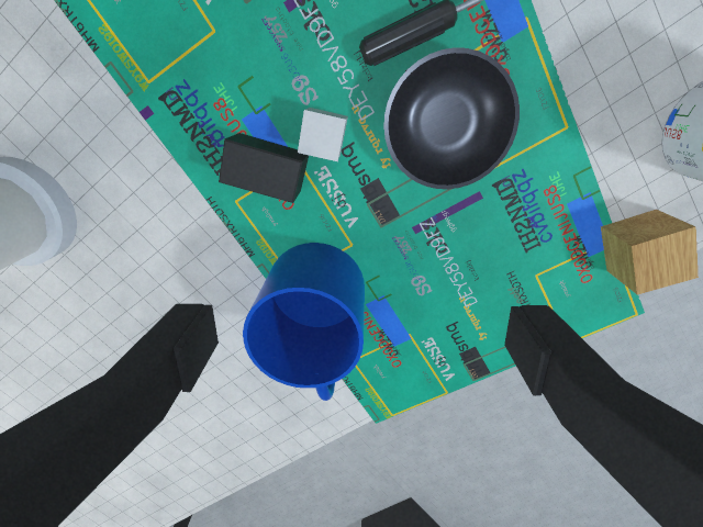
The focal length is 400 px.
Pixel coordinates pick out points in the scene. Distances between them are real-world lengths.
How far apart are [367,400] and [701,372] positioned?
1579 millimetres

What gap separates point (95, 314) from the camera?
38.6 centimetres

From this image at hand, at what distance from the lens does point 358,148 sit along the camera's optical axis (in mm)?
311

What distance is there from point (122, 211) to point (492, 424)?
1.556 meters

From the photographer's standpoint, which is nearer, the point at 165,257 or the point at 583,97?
the point at 583,97

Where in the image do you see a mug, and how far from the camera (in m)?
[308, 321], 0.374 m

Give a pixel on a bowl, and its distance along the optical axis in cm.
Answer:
(452, 118), 29.5 cm

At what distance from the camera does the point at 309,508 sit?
1.788 m

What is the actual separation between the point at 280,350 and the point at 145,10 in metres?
0.267

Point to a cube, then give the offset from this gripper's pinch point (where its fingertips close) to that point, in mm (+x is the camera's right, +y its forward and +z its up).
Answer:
(322,134), offset (-22, 185, 105)

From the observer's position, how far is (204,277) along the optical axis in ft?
1.195

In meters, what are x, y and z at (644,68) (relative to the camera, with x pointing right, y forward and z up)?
(0.206, 0.281, 0.137)

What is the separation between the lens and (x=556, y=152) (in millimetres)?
306

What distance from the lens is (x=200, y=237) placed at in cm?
34.8

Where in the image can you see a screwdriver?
(411,31)

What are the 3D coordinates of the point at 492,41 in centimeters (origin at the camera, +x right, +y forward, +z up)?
(9.8, 27.7, 15.4)

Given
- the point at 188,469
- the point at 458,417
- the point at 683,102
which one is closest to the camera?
the point at 683,102

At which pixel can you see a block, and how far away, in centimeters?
(263, 167), 28.2 centimeters

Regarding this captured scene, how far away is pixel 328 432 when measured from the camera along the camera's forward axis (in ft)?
1.436

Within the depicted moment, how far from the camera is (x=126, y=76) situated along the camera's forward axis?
11.66 inches

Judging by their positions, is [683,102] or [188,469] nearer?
[683,102]

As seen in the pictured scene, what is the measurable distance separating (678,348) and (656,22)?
1.493 m
